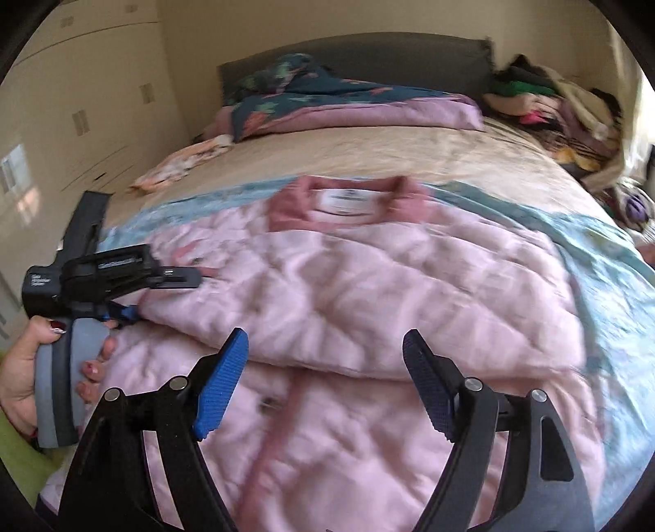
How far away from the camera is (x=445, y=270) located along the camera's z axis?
0.183m

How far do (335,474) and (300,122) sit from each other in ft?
3.824

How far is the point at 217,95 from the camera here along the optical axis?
1.817 metres

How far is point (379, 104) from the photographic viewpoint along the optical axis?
2.969 ft

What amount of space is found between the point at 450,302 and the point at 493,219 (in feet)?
0.843

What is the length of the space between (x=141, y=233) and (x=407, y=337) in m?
0.604

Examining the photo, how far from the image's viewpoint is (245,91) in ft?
3.869

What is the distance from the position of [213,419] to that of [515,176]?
2.268 feet

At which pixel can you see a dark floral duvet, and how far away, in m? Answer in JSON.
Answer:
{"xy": [328, 98], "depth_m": 0.969}

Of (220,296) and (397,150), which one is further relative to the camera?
(397,150)

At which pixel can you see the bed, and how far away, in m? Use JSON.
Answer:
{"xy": [369, 160], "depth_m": 0.582}

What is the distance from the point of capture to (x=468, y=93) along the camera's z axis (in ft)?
3.926

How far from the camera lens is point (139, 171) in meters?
1.711

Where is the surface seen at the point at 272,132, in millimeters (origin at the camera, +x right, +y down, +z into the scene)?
(-268, -676, 1106)

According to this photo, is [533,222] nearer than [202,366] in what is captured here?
No

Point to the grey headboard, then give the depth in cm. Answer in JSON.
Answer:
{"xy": [352, 53], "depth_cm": 125.9}

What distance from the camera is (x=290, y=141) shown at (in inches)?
34.45

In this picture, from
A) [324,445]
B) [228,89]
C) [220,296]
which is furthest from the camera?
[228,89]

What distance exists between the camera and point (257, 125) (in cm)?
103.5

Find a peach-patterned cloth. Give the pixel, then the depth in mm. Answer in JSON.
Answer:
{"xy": [184, 164], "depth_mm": 884}

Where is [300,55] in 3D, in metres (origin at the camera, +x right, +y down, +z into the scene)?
(-0.137, -1.165, 1.004)

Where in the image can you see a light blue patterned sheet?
(606, 254)
